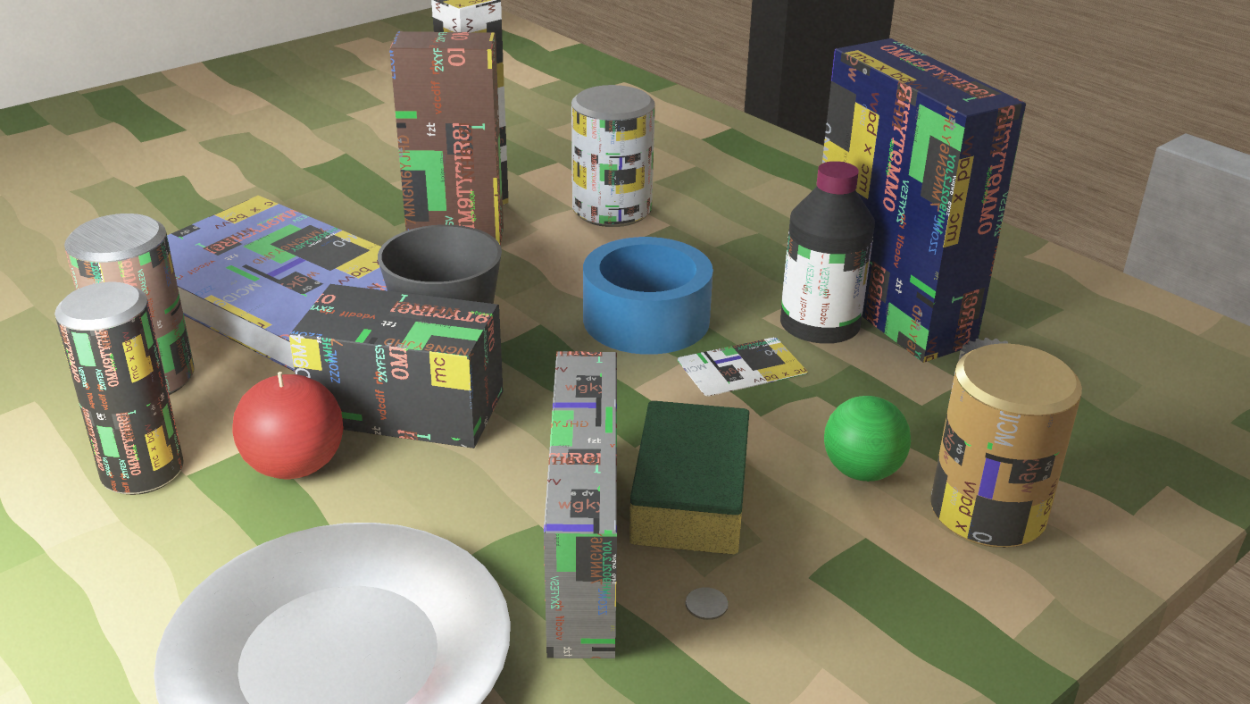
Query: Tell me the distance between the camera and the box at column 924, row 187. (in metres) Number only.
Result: 0.907
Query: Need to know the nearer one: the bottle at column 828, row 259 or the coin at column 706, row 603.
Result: coin
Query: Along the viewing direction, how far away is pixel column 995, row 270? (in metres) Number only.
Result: 1.085
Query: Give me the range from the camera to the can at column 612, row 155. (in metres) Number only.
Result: 1.097
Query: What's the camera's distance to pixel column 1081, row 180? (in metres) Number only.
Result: 3.102
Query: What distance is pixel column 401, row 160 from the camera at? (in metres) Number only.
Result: 1.054
